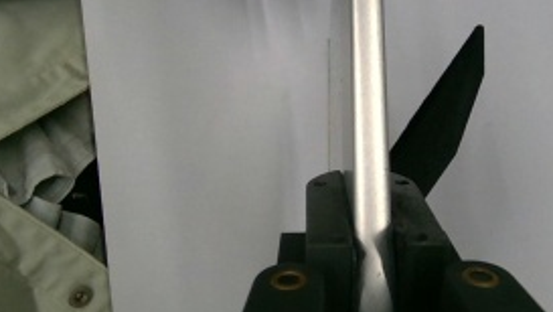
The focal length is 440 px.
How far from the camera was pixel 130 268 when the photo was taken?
0.307 m

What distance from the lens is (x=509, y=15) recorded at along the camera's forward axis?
0.302 metres

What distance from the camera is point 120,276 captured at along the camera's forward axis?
1.008 feet

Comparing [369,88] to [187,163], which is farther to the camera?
[187,163]

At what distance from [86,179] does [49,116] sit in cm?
5.9

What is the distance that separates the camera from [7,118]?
350 millimetres

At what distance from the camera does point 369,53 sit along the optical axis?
8.8 centimetres

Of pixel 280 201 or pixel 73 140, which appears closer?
pixel 280 201

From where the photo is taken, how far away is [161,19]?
32.8 cm

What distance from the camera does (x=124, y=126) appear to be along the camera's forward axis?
321 mm

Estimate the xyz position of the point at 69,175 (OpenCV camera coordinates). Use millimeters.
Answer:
(-168, 16, 377)

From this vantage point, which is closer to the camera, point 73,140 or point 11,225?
point 11,225

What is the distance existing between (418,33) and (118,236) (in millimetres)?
252

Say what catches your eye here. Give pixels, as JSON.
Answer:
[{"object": "black wedge-shaped easel stand", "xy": [442, 120]}]

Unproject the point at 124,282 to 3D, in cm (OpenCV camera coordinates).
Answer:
(-10.2, 8.6, 30.6)

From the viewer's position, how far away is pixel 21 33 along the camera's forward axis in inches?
15.29

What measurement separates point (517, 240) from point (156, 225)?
24.6 centimetres

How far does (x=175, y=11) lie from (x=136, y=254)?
17.3cm
